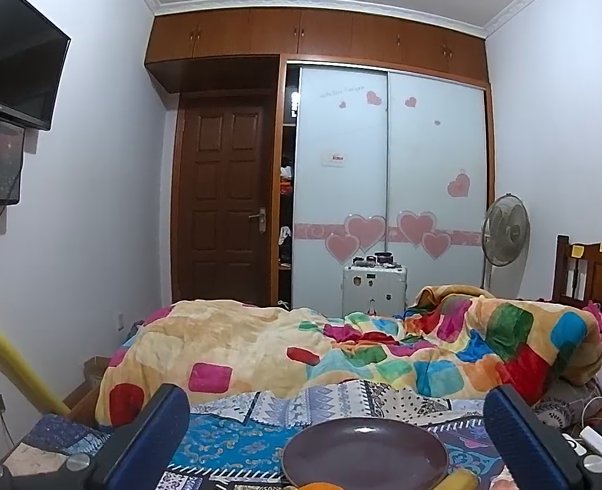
Which is the more distant of the empty purple plate at (365, 459) and the spot at pixel (587, 320)? Reply in plain English.
Answer:
That would be the spot at pixel (587, 320).
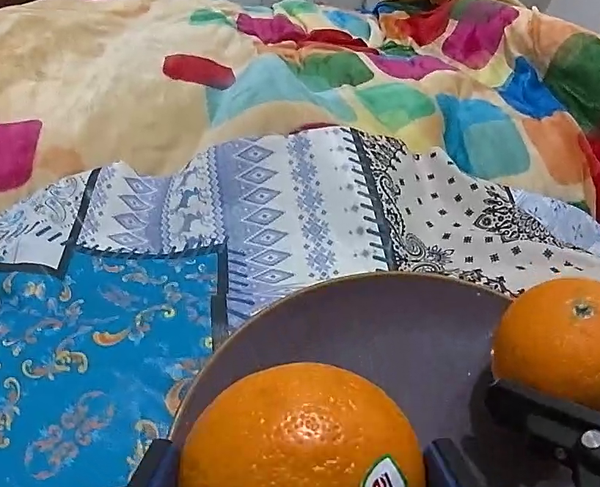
Which is the more distant of the plate at (377, 328) and the spot at pixel (251, 472)? Reply in plain English.
Answer:
That would be the plate at (377, 328).
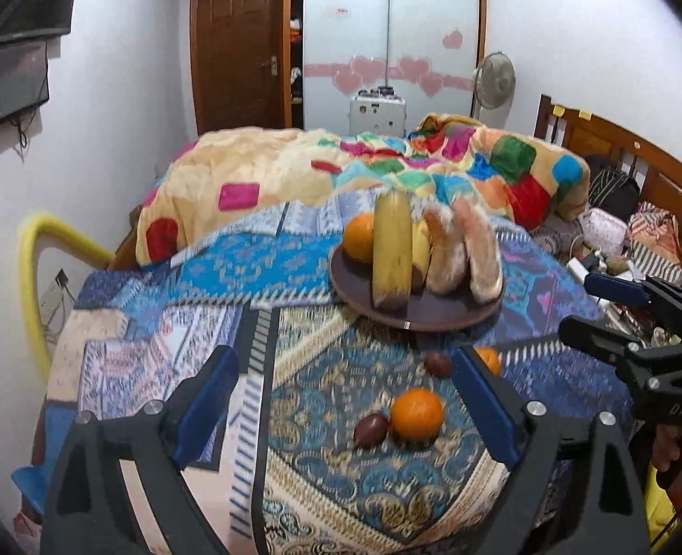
Which is the more distant of the spot at pixel (194, 238) and the spot at pixel (334, 346)? Reply in plain English.
Answer:
That would be the spot at pixel (194, 238).
